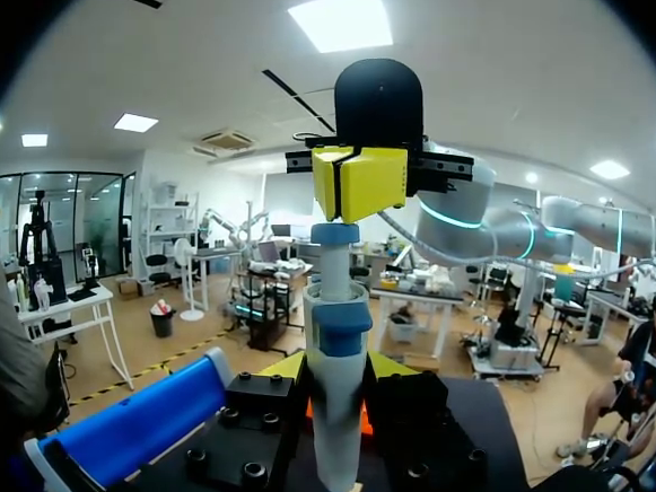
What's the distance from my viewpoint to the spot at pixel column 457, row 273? 421 centimeters
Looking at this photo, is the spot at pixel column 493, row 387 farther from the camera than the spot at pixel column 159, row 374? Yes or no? no
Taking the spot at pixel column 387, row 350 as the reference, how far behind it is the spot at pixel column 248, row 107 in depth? 40 centimeters
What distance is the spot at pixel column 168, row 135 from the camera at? 300 centimeters
